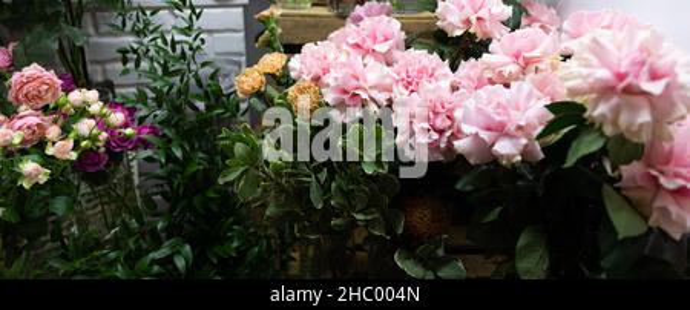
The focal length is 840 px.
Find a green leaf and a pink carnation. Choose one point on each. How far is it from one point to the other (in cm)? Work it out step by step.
Green leaf: at (623, 214), depth ≈ 72.0 cm
Pink carnation: at (502, 125), depth ≈ 78.5 cm
Difference in the image plane ≈ 12.1 cm
Depth difference = 78.5 − 72.0 = 6.5 cm
Straight-line distance = √(difference in the image plane² + depth difference²) = √(12.1² + 6.5²) = 13.7 cm
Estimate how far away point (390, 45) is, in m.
0.979
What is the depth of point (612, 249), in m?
0.745
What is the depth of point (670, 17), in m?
0.985
